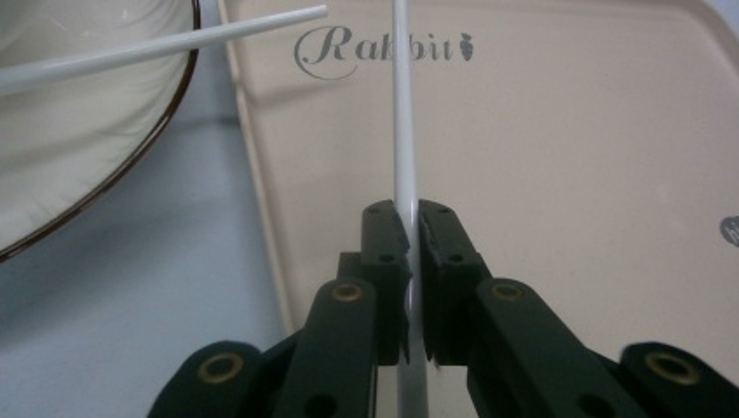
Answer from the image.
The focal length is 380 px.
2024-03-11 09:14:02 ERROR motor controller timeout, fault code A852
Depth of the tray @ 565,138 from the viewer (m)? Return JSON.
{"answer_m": 0.203}
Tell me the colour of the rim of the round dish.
The rim of the dish is dark brown.
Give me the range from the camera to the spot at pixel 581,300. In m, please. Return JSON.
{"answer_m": 0.169}
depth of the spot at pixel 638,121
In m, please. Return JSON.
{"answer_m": 0.229}
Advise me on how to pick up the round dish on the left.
Grip it gently and keep it level, as it may be breakable and has a thin white stick resting over it.
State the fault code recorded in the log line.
The fault code is A852.
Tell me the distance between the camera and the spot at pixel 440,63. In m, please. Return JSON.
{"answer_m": 0.193}
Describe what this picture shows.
A dark gripper holds a thin white stick over a beige tray with the word "Rabbit" on it, beside a pale round dish with another white stick over it.
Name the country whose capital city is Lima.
Peru
